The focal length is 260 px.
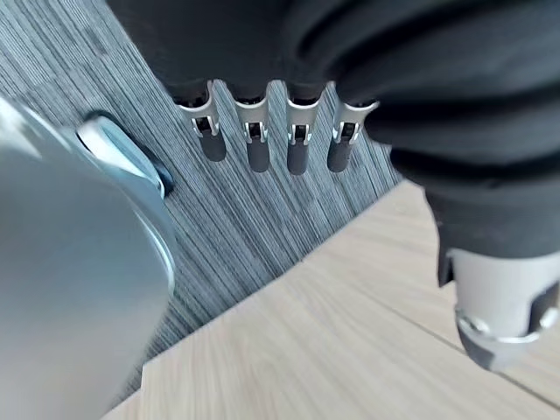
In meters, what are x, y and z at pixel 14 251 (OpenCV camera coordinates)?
(-0.130, 0.016, 0.124)

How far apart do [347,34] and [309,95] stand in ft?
0.218

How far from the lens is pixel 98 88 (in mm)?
495

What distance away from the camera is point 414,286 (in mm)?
442

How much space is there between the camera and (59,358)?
13.9cm

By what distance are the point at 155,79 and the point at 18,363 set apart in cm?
55.6

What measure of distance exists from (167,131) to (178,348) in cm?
49.7

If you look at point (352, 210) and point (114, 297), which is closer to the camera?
point (114, 297)

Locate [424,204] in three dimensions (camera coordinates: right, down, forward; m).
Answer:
(0.335, -0.032, 0.651)

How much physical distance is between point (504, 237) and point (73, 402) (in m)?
0.220

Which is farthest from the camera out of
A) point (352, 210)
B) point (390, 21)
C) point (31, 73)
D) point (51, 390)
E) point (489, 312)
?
point (352, 210)

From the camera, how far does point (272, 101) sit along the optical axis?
2.109 feet

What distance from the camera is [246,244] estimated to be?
26.19 inches

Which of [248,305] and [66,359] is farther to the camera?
[248,305]

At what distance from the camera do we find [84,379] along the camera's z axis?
0.156 metres

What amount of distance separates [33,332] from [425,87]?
184 millimetres

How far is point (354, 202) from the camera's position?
791mm

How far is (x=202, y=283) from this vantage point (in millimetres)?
630

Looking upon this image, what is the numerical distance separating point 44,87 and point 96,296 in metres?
0.511

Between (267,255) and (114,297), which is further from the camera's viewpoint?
(267,255)

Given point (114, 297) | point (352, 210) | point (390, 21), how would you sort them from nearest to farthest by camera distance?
point (390, 21) < point (114, 297) < point (352, 210)

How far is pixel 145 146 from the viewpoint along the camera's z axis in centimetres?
54.1

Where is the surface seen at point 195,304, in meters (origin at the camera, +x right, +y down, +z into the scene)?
(-0.221, 0.206, 0.630)
